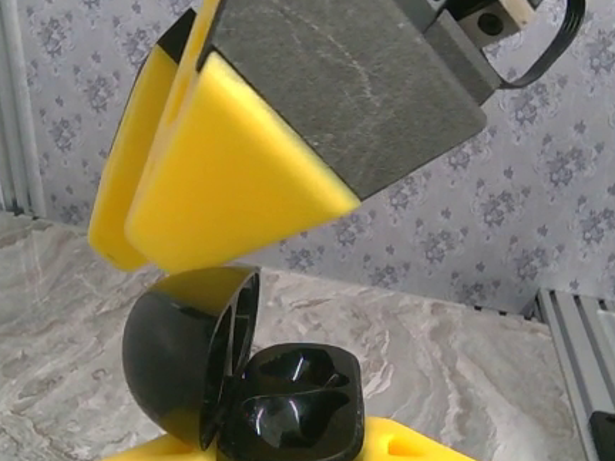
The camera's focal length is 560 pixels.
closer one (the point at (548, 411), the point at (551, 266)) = The point at (548, 411).
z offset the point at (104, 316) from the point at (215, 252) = 47.8 centimeters.
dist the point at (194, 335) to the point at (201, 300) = 0.6 centimeters.
